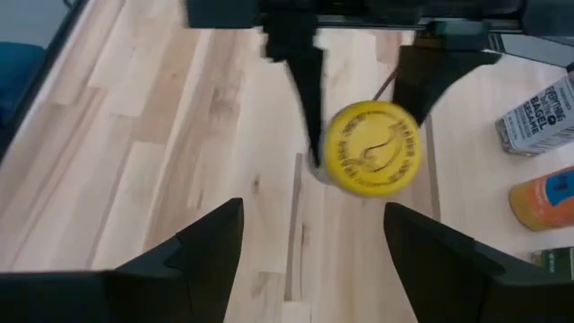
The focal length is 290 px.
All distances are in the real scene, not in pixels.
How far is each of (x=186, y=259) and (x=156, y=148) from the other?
1.213 ft

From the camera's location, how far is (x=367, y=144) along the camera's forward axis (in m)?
0.144

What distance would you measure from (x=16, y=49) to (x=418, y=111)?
55.3cm

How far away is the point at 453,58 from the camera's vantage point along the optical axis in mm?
141

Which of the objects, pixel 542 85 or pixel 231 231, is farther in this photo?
pixel 542 85

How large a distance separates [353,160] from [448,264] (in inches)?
3.06

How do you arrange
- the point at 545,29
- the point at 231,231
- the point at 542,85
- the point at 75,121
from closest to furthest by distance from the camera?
the point at 231,231 → the point at 545,29 → the point at 542,85 → the point at 75,121

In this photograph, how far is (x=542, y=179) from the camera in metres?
0.253

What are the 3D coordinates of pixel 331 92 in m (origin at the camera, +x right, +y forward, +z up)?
(0.071, 0.479, 0.117)

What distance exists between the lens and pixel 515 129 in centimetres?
28.7

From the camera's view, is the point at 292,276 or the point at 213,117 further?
the point at 213,117

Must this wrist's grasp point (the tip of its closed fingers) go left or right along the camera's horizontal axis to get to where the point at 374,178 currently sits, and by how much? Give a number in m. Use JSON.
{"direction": "right", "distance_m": 0.032}

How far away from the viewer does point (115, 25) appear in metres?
0.462

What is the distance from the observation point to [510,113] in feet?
0.968

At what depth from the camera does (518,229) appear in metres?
0.268

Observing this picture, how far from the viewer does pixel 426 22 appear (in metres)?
0.149

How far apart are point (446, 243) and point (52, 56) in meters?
0.551

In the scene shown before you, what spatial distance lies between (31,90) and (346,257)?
485 millimetres

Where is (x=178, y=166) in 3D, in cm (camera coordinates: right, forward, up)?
(-14.8, 39.0, -0.4)

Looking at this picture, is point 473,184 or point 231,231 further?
point 473,184

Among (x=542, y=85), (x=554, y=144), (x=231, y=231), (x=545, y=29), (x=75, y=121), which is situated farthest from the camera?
(x=75, y=121)

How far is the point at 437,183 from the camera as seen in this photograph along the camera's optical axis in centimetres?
27.3

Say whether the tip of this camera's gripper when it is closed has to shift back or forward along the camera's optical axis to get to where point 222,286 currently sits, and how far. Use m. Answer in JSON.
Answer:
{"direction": "back", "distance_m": 0.026}

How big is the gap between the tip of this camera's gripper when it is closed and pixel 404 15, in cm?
10.4

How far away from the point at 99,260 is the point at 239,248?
1.048ft

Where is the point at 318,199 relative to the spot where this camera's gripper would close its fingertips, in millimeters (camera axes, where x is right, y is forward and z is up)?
(32, 295, -31)

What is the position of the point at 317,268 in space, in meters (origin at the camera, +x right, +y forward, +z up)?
(0.037, 0.368, -0.133)
